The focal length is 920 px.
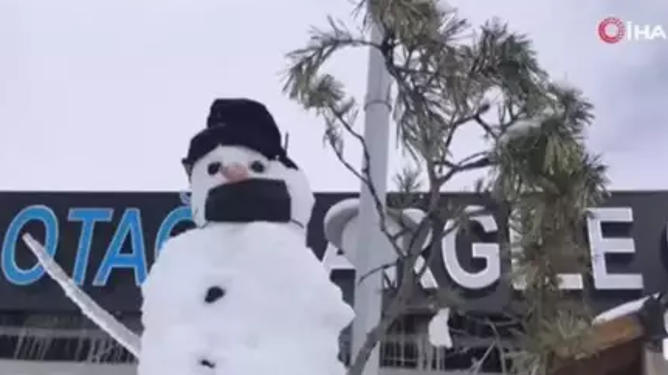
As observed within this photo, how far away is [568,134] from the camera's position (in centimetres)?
280

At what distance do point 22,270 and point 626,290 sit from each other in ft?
12.2

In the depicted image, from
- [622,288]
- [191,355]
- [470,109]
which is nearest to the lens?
[191,355]

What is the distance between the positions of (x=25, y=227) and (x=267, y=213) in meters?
3.77

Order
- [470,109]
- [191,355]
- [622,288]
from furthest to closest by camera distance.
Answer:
1. [622,288]
2. [470,109]
3. [191,355]

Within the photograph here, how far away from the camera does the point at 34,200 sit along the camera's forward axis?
612 centimetres

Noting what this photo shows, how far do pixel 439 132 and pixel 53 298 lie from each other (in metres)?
3.71

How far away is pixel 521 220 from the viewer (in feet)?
9.33

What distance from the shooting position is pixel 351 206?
3.41 meters

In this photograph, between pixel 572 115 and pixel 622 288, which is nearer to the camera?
pixel 572 115

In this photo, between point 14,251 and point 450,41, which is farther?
point 14,251

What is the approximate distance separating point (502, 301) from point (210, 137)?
9.17 ft

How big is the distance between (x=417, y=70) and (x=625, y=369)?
233 cm

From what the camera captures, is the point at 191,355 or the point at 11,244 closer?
the point at 191,355

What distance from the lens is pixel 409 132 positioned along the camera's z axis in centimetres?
286

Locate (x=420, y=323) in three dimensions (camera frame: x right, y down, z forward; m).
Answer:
(0.52, 0.81, 5.49)

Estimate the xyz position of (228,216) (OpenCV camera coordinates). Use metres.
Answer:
(-0.31, 0.09, 2.72)

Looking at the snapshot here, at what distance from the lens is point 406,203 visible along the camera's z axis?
3119mm

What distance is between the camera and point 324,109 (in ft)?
10.0

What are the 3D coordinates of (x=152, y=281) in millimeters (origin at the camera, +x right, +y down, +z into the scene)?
(-532, 275, 2681)

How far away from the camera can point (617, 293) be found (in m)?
5.37

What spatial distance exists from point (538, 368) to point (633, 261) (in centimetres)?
281

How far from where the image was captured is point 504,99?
9.47 ft
